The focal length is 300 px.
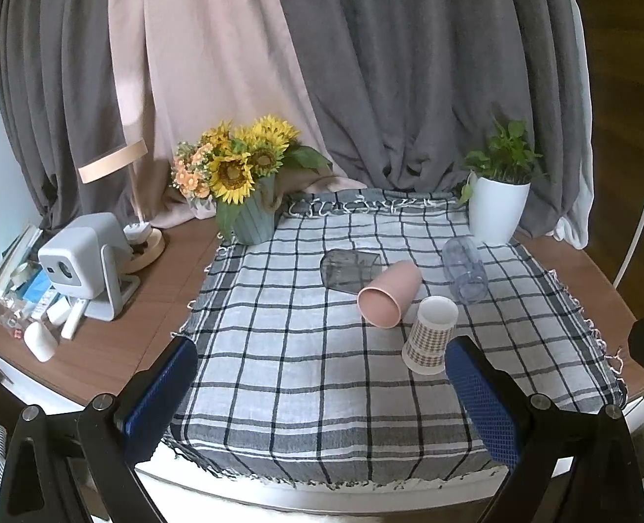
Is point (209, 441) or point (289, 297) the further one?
point (289, 297)

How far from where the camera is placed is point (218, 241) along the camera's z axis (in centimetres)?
72.2

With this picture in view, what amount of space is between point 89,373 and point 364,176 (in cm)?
78.4

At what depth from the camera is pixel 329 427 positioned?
13.04 inches

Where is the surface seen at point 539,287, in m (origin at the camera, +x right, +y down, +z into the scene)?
(0.425, 0.055, 0.477)

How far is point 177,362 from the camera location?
9.0 cm

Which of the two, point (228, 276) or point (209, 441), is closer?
point (209, 441)

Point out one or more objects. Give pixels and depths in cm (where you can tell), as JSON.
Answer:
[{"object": "small grey projector", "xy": [80, 263], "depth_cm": 41.1}, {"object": "clear plastic cup", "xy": [464, 269]}, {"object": "white potted plant", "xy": [498, 209], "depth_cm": 54.8}, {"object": "checked cloth", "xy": [304, 375], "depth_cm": 39.8}, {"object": "dark clear cup", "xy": [348, 270]}, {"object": "pink cup", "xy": [387, 295], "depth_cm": 45.4}]

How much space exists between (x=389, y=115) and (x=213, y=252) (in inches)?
20.85

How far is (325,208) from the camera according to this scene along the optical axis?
0.770 metres

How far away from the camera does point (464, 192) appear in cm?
56.5

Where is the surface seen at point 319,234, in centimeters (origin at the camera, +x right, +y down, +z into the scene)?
(-0.6, -6.2, 69.5)

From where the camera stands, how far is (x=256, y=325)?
0.483m

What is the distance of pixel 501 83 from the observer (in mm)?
498

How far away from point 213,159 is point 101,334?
413 millimetres

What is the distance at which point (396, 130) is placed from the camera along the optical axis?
666 millimetres

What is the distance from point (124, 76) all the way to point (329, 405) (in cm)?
87.9

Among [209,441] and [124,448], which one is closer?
[124,448]
